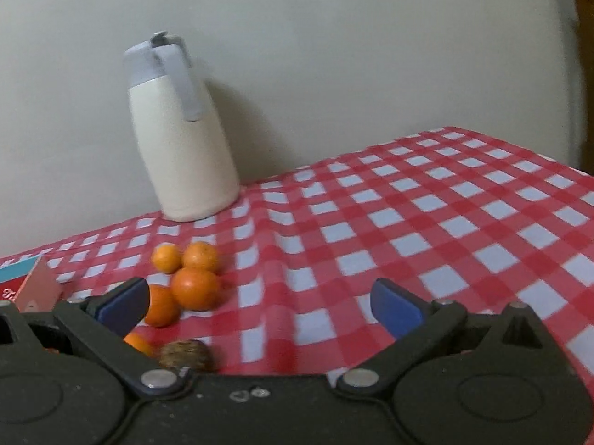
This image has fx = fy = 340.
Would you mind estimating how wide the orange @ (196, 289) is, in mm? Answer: 45
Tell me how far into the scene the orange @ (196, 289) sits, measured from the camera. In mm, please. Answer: 282
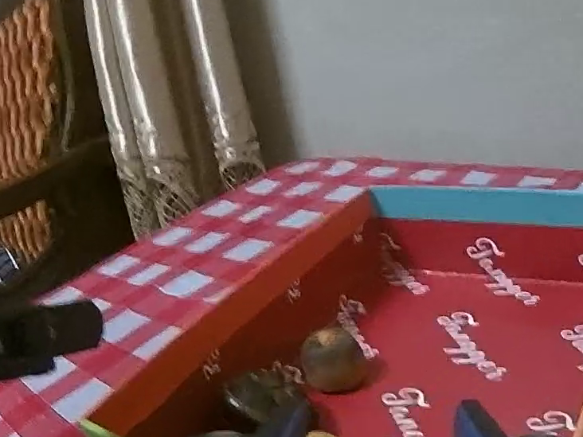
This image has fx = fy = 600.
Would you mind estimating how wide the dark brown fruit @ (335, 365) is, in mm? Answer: 29
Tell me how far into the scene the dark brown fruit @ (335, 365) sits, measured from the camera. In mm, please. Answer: 274
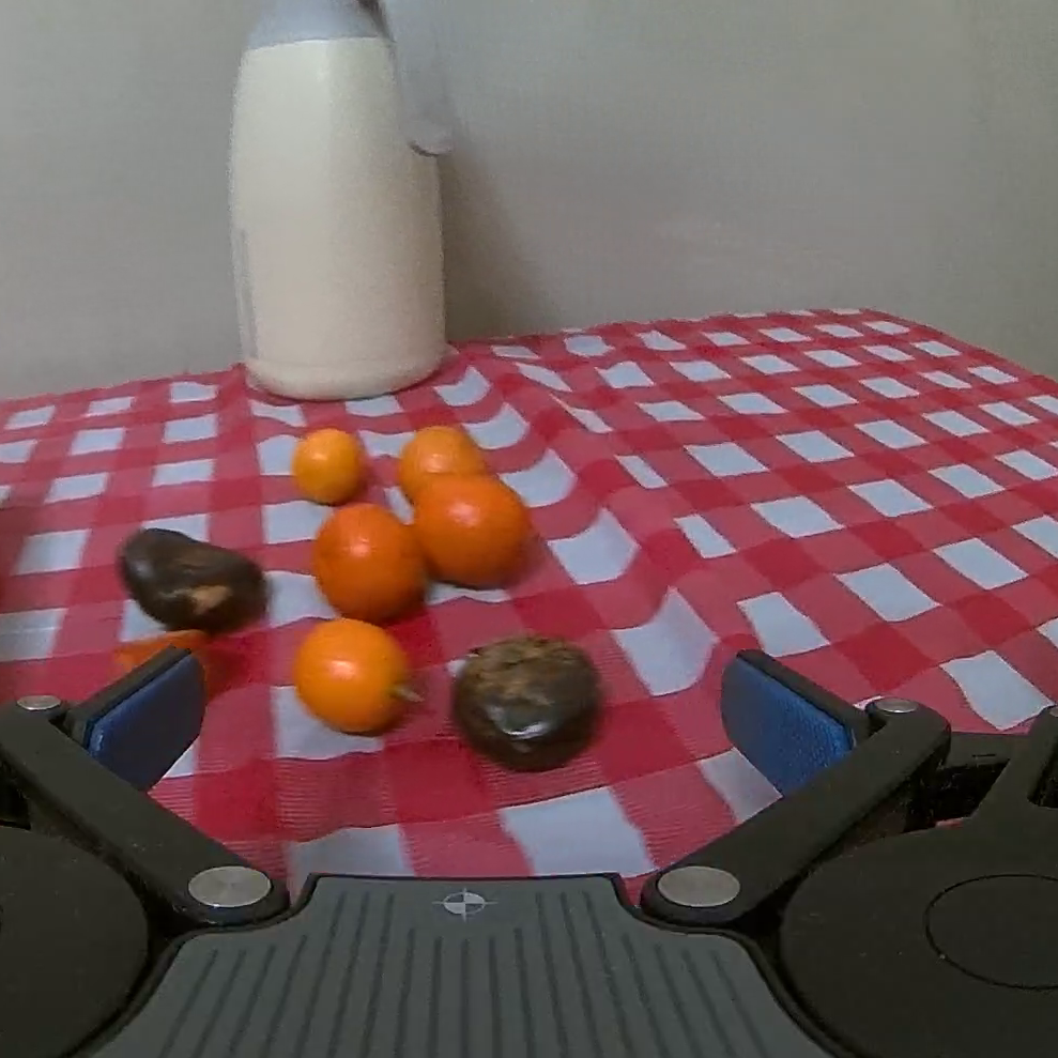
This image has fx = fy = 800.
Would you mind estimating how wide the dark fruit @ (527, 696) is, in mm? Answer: 40
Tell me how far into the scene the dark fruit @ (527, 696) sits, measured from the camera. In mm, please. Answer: 201
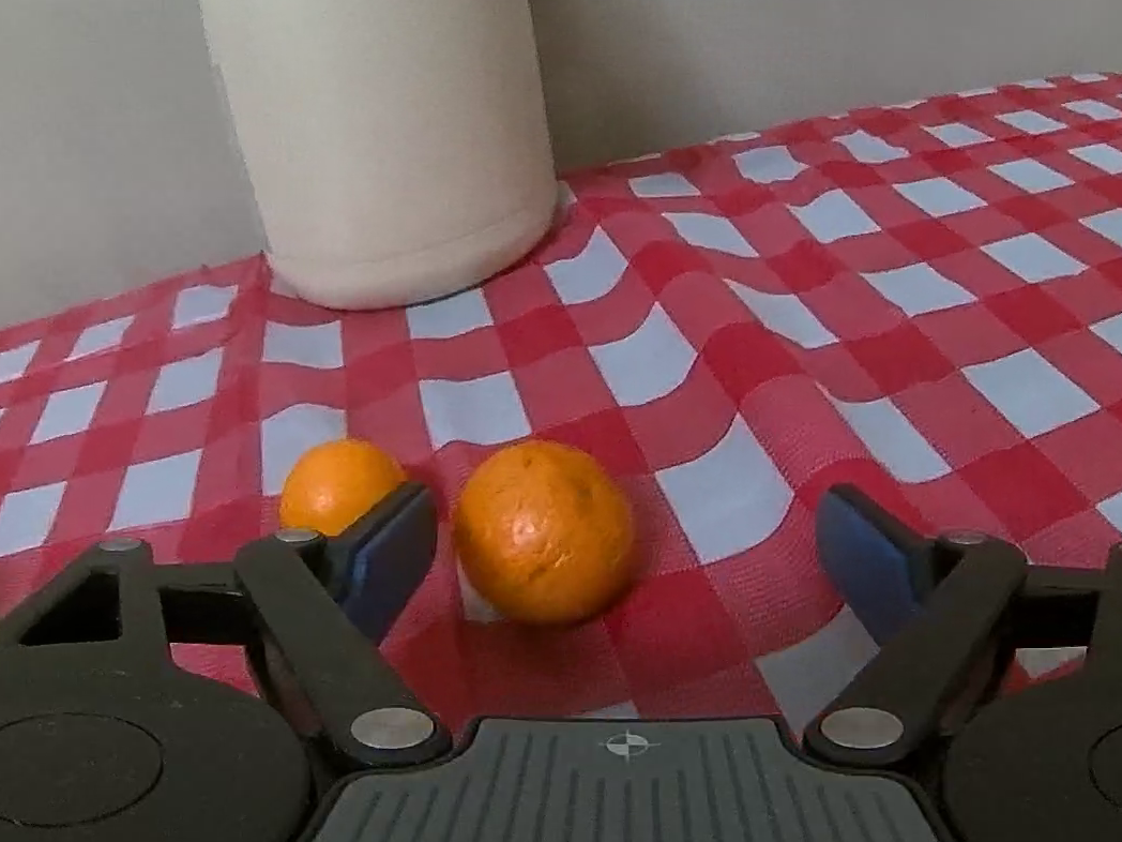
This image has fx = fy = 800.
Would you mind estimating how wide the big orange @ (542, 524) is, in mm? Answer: 39
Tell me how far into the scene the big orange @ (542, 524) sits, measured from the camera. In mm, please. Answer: 153
